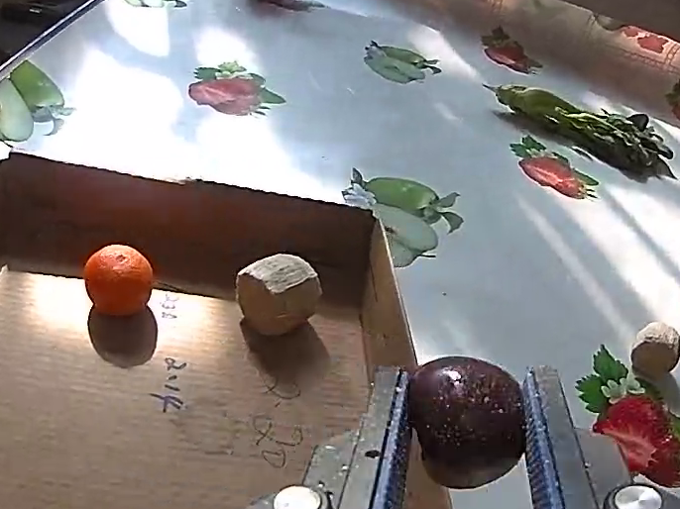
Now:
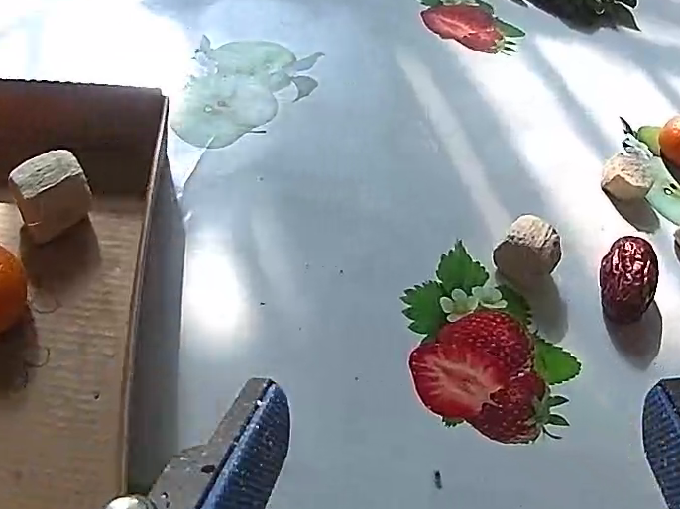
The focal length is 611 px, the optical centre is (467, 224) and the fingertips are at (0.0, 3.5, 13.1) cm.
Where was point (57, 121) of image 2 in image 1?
[259, 227]
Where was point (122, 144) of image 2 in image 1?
[327, 255]
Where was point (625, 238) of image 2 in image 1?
out of view
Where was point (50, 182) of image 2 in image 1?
[293, 281]
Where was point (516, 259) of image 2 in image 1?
[651, 355]
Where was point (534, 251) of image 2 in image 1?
[668, 347]
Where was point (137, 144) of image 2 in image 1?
[344, 256]
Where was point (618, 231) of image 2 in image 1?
out of view
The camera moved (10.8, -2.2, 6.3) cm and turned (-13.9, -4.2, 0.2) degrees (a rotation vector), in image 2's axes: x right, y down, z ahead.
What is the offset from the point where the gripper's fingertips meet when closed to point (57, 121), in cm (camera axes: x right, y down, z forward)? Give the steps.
In image 1: (259, 227)
Lens distortion: too large to triangulate
Depth by eye ≈ 23.1 cm
Right of the camera ≈ -18.8 cm
Down from the camera ≈ -4.7 cm
Offset = (right, down, depth) − fingertips = (-18.8, -4.7, 23.1) − (0.0, 3.5, 13.1) = (-18.8, -8.2, 10.0) cm
Between the fingers? no
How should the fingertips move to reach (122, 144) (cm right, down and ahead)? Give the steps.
In image 1: (327, 255)
Lens distortion: too large to triangulate
Depth by eye ≈ 24.6 cm
Right of the camera ≈ -15.8 cm
Down from the camera ≈ -3.7 cm
Offset = (right, down, depth) − fingertips = (-15.8, -3.7, 24.6) − (0.0, 3.5, 13.1) = (-15.8, -7.2, 11.5) cm
Between the fingers? no
